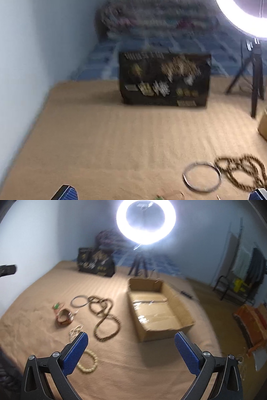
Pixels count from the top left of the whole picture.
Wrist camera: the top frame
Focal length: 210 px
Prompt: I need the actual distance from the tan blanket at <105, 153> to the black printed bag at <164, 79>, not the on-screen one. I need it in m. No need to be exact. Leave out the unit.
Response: 0.23

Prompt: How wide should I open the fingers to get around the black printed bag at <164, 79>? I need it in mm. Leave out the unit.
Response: 138

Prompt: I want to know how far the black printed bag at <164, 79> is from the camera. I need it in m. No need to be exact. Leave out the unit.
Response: 0.51

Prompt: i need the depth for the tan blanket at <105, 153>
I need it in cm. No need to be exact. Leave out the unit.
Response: 41

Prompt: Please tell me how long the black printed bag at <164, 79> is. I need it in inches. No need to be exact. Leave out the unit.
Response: 9

